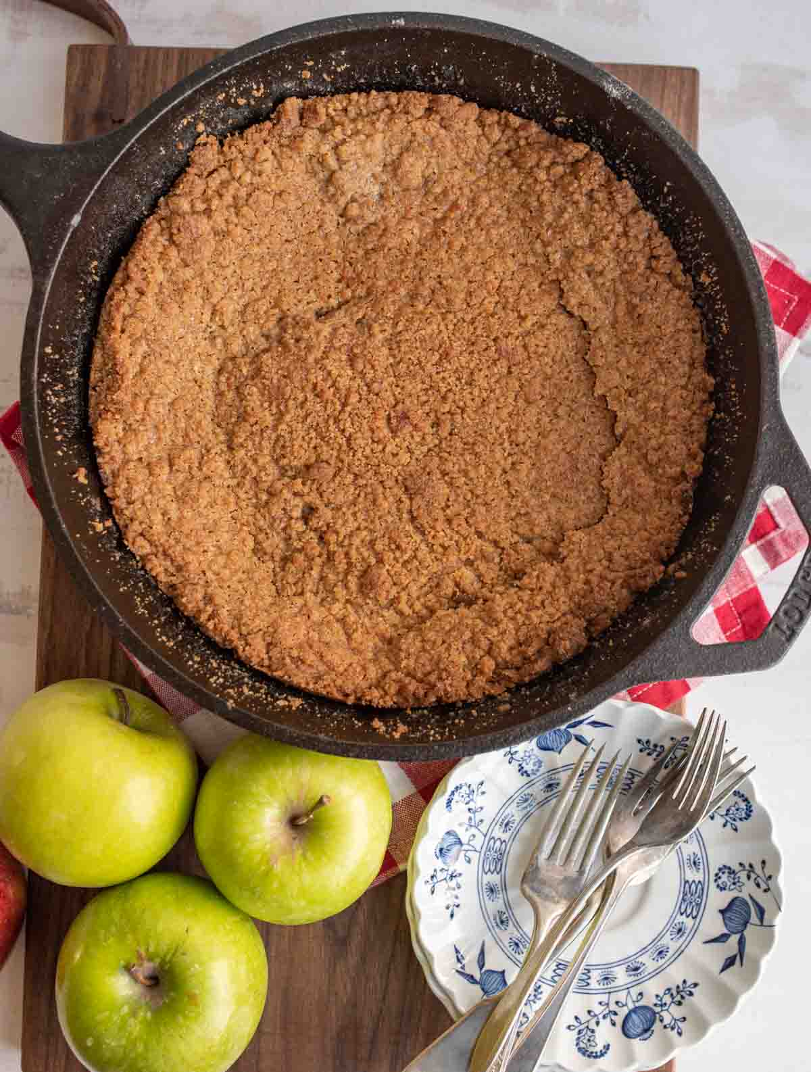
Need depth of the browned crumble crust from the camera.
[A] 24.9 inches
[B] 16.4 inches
[A] 24.9 inches
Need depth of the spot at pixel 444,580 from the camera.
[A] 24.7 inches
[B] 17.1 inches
[A] 24.7 inches
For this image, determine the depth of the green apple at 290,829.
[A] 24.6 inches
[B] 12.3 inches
[A] 24.6 inches
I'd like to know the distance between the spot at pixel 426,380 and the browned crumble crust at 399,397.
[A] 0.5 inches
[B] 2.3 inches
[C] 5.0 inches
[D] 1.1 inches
[A] 0.5 inches
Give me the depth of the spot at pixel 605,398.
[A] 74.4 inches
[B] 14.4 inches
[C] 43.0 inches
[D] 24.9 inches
[D] 24.9 inches
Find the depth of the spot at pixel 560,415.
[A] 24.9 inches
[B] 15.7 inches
[A] 24.9 inches
